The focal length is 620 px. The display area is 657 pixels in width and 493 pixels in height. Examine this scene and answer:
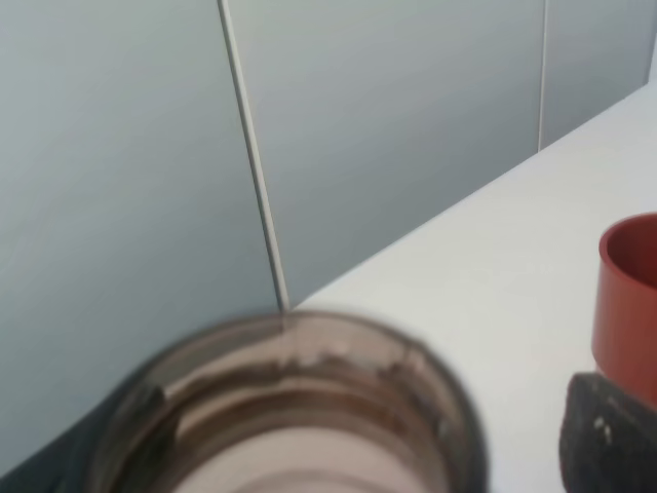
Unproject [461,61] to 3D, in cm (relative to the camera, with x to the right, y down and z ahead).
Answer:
(13.5, -18.3, 63.2)

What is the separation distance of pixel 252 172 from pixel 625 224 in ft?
0.981

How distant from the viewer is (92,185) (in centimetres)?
43.3

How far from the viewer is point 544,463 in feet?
0.986

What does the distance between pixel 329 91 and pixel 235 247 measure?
0.513 feet

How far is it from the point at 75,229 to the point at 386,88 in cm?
30.4

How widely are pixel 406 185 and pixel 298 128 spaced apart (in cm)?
16.1

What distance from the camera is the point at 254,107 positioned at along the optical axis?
1.633 ft

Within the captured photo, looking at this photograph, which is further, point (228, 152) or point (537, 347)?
point (228, 152)

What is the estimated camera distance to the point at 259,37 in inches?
18.79

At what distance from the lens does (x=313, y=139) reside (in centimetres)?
54.9

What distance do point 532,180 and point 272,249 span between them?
0.777ft

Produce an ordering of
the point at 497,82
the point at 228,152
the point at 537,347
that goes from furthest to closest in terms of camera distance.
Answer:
the point at 497,82, the point at 228,152, the point at 537,347

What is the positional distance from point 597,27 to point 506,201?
0.374 m

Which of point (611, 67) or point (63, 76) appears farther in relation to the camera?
point (611, 67)

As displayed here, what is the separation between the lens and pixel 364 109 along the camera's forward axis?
0.575 meters

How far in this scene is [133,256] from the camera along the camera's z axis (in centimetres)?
47.1

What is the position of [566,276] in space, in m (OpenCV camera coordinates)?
(0.162, 0.023, 0.426)

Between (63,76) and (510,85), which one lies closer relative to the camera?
(63,76)

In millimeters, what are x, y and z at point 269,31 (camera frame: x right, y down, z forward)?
(-44, -162, 481)

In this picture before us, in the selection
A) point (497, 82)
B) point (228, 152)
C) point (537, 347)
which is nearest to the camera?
point (537, 347)

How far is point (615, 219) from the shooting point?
1.581ft

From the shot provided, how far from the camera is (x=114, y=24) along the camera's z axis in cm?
40.4
